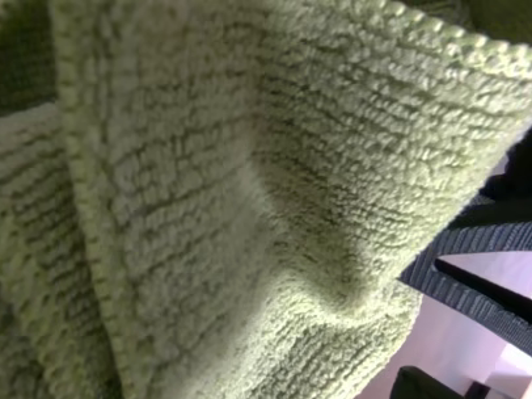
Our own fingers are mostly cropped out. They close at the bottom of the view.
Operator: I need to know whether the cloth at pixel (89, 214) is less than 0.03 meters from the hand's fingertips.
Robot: Nope.
